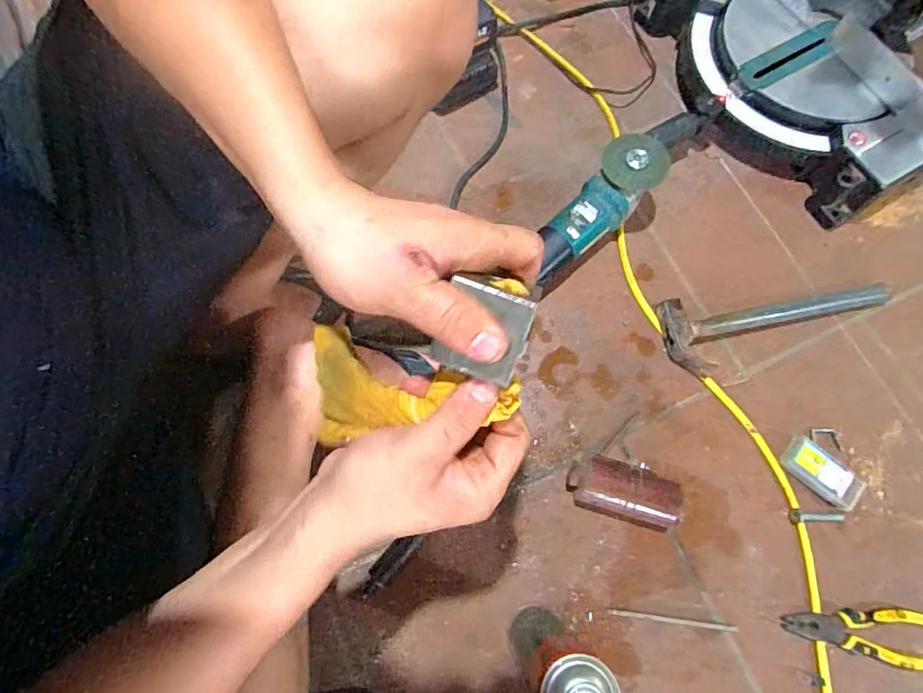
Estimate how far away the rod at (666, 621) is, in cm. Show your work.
Edge pixels: (607, 610), (737, 628)
Actual size across the line of sight ≈ 15.4 cm
Size in pixels = sqrt((737 - 607)^2 + (628 - 610)^2) = 131 px
Focal length ≈ 500 px
Depth = focal length * actual size / size in pixels = 500 * 15.4 / 131 = 58.8 cm
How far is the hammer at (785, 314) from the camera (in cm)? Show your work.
Edge pixels: (655, 314), (891, 298)
Actual size across the line of sight ≈ 32.2 cm
Size in pixels = sqrt((891 - 655)^2 + (314 - 298)^2) = 237 px
Depth = focal length * actual size / size in pixels = 500 * 32.2 / 237 = 67.9 cm
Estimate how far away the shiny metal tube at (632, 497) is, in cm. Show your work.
Edge pixels: (567, 474), (683, 510)
Actual size across the line of sight ≈ 14.4 cm
Size in pixels = sqrt((683 - 567)^2 + (510 - 474)^2) = 121 px
Depth = focal length * actual size / size in pixels = 500 * 14.4 / 121 = 59.5 cm
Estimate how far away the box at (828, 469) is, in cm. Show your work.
Edge pixels: (787, 446), (857, 502)
Actual size across the line of sight ≈ 11.2 cm
Size in pixels = sqrt((857 - 787)^2 + (502 - 446)^2) = 90 px
Depth = focal length * actual size / size in pixels = 500 * 11.2 / 90 = 62.2 cm
